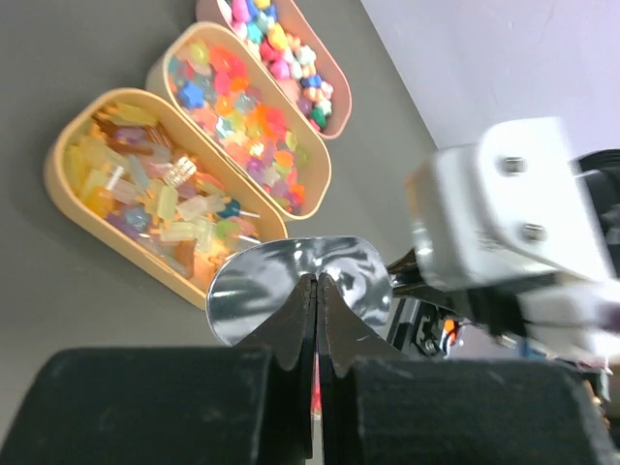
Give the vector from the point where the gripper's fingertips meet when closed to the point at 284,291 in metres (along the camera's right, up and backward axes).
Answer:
(-0.015, -0.007, -0.024)

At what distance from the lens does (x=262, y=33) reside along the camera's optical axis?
0.393m

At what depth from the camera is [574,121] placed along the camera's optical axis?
635 millimetres

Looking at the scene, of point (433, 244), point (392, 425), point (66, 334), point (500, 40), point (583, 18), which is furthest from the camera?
point (500, 40)

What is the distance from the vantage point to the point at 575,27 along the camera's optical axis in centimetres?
53.9

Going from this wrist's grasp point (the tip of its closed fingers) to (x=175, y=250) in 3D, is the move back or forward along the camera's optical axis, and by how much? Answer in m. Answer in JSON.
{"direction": "forward", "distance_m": 0.151}

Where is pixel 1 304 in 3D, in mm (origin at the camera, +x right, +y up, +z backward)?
(-192, -44, -229)

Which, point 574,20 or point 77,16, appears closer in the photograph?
point 77,16

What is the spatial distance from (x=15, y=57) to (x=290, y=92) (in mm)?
253

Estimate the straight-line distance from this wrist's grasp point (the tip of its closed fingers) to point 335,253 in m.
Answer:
0.069

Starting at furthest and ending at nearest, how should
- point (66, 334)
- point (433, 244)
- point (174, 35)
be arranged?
1. point (174, 35)
2. point (66, 334)
3. point (433, 244)

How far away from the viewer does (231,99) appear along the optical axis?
356 mm

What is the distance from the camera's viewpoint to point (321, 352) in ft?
0.246

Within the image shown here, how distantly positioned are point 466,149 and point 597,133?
27.52 inches

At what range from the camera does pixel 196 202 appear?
12.33 inches

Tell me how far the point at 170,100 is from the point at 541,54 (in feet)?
1.889

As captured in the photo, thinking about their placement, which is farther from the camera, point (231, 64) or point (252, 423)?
point (231, 64)

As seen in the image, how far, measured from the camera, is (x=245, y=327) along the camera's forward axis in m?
0.163

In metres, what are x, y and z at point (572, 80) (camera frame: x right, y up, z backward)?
(0.406, 0.241, -0.591)

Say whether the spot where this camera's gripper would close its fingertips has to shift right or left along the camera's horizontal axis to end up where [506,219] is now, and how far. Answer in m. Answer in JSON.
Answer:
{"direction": "right", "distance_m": 0.050}

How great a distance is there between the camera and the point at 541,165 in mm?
108

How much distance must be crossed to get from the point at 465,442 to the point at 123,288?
11.68 inches

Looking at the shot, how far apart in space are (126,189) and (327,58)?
0.280 metres

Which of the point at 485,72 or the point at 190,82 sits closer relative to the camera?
the point at 190,82

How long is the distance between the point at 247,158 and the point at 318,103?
0.450 feet

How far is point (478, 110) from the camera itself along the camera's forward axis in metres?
0.687

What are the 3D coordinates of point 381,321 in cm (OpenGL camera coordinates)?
(4.2, -5.5, -23.7)
